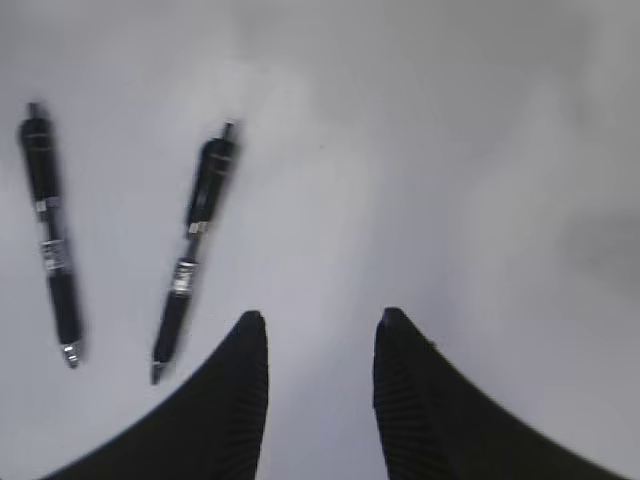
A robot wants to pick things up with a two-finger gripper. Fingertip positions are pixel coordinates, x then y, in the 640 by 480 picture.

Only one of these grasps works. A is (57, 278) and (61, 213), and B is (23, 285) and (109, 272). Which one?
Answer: B

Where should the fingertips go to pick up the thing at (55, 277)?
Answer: [[37, 265], [82, 226]]

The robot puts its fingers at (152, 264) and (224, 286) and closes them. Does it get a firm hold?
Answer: Yes

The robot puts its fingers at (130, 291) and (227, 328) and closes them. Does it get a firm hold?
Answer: Yes

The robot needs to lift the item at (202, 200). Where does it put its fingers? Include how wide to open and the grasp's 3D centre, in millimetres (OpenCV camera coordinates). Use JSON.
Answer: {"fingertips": [[147, 264], [236, 263]], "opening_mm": 52, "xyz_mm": [-71, 24, 266]}

